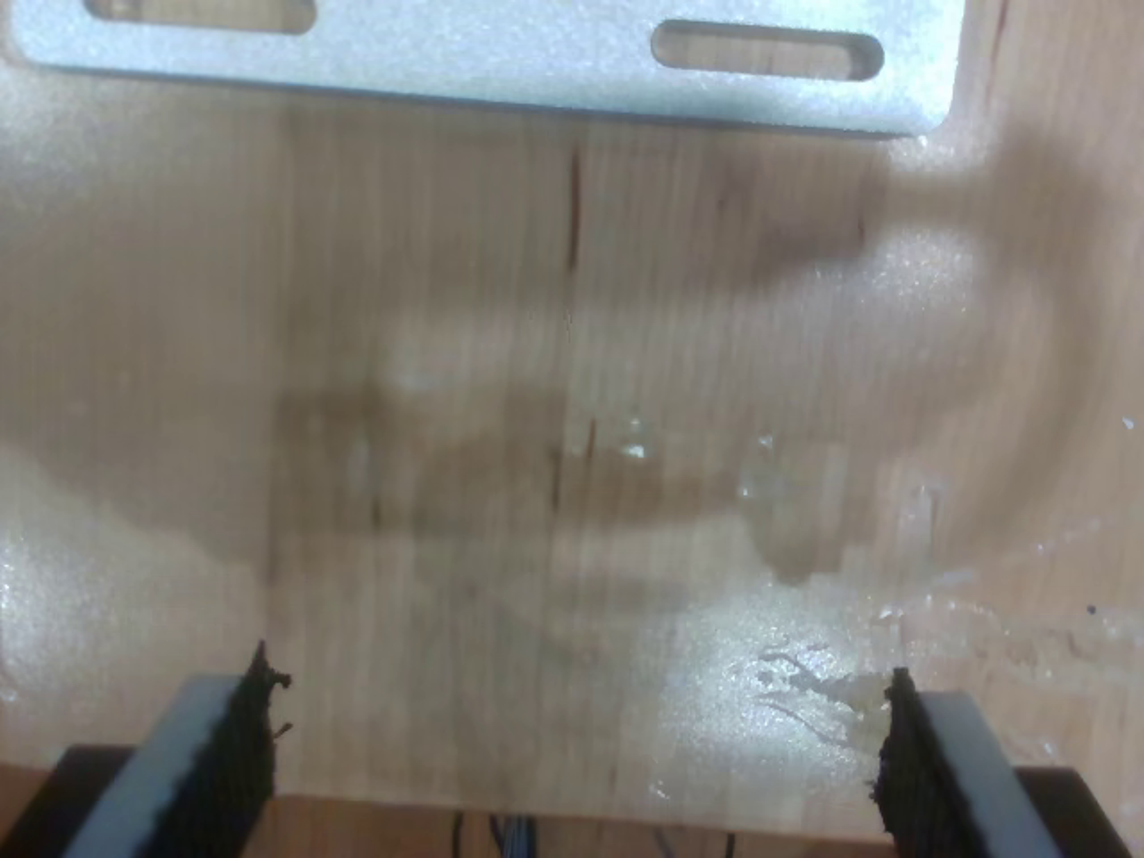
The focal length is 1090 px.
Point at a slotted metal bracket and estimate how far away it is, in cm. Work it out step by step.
Location: (503, 54)
Edge pixels: (58, 68), (957, 68)
Size in pixels = 957 − 58 = 899 px
True size ≈ 12.2 cm
Depth = focal length × true size / size in pixels = 1090 × 12.2 / 899 = 14.8 cm
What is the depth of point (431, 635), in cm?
16.9
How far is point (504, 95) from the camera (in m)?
0.150
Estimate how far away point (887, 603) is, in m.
0.170
